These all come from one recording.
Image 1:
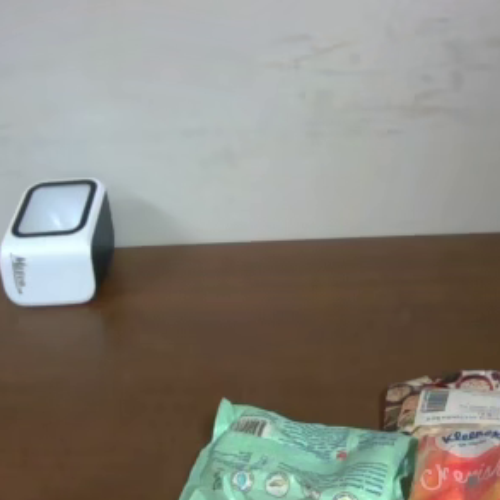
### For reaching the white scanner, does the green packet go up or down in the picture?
up

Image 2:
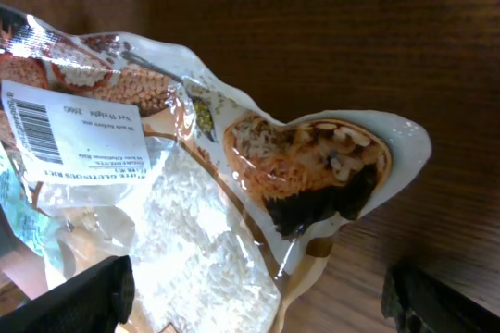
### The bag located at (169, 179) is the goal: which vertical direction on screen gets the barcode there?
down

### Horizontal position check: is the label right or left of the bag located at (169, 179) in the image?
left

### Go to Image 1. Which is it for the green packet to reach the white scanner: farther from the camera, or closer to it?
farther

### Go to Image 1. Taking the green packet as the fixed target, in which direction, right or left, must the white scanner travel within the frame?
right

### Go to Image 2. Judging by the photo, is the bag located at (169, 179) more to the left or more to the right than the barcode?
right

